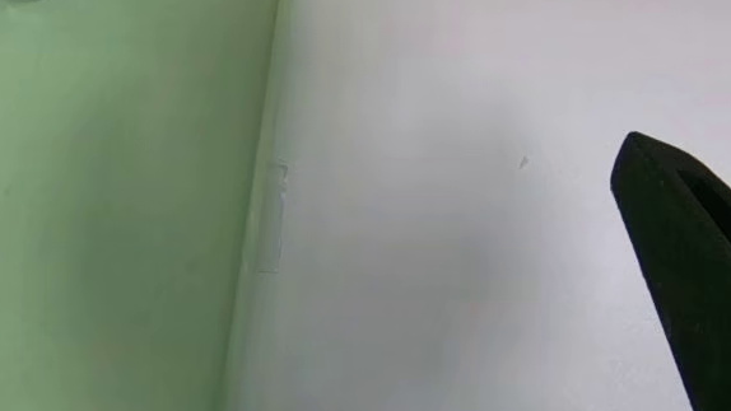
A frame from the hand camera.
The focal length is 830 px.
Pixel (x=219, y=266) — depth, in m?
0.226 m
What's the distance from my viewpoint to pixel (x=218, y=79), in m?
0.238 m
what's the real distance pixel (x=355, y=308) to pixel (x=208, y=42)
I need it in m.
0.089 m
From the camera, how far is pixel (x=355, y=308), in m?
0.223 m
